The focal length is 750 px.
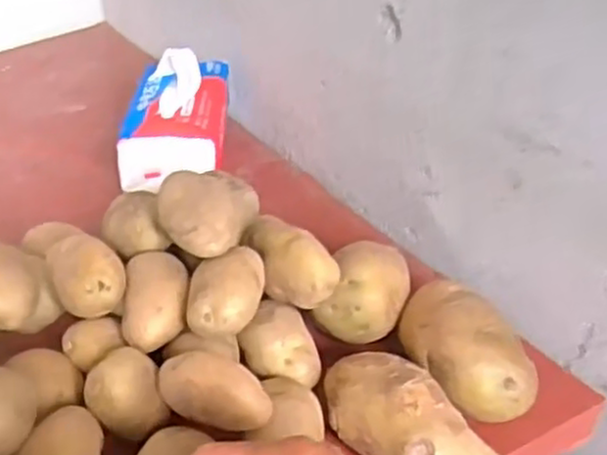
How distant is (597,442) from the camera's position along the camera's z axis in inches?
21.55

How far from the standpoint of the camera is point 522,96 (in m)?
0.51

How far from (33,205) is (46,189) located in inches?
1.31

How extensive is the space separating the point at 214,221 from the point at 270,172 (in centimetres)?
24.2

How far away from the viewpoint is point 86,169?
0.70m

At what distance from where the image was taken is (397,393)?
44.2cm

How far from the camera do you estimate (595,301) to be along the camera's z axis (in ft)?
1.69

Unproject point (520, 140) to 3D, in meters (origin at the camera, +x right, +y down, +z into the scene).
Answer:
(0.131, -0.053, 0.520)

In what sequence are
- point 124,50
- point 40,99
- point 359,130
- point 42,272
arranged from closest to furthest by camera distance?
point 42,272 < point 359,130 < point 40,99 < point 124,50

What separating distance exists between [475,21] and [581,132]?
9.6 cm

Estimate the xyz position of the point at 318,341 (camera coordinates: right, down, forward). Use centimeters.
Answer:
(0.8, 7.8, 52.3)

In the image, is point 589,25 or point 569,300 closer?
point 589,25

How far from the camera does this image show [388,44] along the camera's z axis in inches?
23.01

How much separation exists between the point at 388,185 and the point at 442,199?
0.231 feet

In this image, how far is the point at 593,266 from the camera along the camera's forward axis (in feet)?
1.67

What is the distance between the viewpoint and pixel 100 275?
0.46 metres

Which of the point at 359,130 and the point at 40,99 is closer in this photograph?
the point at 359,130

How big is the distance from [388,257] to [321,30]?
218mm

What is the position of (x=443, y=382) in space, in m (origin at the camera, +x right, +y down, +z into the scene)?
(0.080, 0.093, 0.468)

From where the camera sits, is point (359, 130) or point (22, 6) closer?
point (359, 130)

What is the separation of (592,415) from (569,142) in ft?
0.59

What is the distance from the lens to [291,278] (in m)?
0.48

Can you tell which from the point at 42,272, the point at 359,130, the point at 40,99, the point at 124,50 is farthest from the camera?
the point at 124,50
